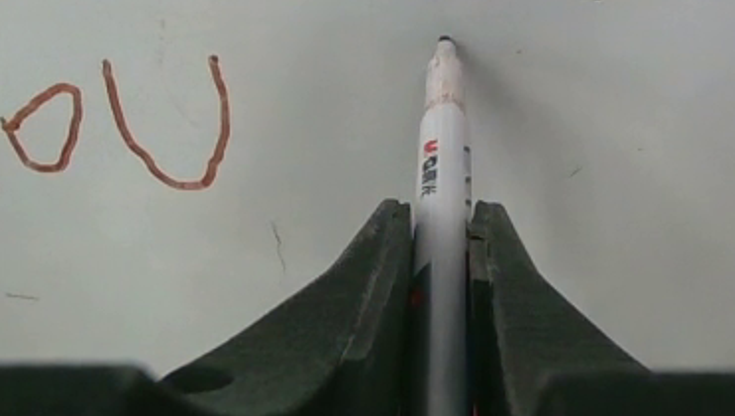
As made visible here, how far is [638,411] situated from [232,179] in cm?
20.9

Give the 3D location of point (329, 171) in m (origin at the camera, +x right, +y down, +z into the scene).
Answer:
(-0.009, -0.010, 0.227)

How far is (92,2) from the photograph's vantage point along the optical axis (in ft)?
0.69

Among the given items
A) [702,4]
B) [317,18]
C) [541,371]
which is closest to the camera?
[541,371]

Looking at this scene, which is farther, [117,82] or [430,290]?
[117,82]

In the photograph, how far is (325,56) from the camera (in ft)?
0.67

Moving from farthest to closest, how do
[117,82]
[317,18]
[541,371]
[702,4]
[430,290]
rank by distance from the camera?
[117,82]
[317,18]
[702,4]
[430,290]
[541,371]

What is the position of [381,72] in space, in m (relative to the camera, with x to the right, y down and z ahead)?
(0.004, -0.033, 0.204)

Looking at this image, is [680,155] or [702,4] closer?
[702,4]

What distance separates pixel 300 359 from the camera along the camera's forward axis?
0.275 feet

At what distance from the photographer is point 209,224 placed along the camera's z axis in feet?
0.82

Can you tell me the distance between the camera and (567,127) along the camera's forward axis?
7.97 inches

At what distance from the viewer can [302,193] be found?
9.22 inches

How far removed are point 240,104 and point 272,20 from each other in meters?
0.03

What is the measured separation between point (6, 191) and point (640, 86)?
0.586 feet

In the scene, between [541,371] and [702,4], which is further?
[702,4]

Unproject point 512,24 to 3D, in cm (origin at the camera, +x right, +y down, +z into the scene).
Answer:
(3.3, -4.2, 18.8)

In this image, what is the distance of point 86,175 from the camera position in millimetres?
246

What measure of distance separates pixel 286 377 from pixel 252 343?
1.3 centimetres

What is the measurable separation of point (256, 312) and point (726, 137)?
148mm

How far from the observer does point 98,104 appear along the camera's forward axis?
0.751 ft

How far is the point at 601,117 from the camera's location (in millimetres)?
198

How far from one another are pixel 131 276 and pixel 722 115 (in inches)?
6.98
